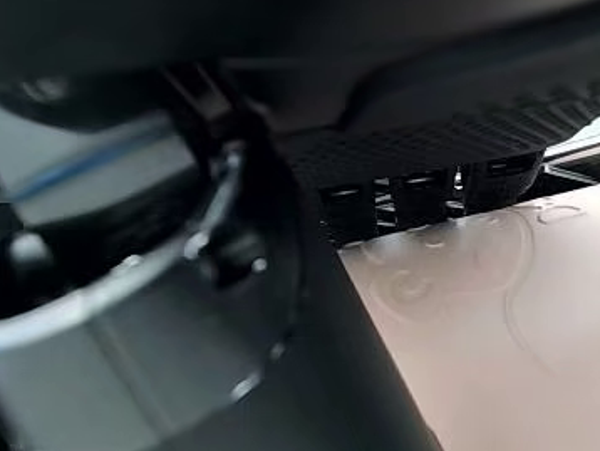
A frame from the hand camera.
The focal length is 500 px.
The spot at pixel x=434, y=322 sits 10.1 cm from the camera.
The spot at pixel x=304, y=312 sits 6.1 cm from the camera.
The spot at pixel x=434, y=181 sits 10.6 cm from the camera.
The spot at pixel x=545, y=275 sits 10.3 cm from the camera.
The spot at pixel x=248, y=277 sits 5.8 cm from the camera.
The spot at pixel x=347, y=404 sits 6.3 cm from the camera.
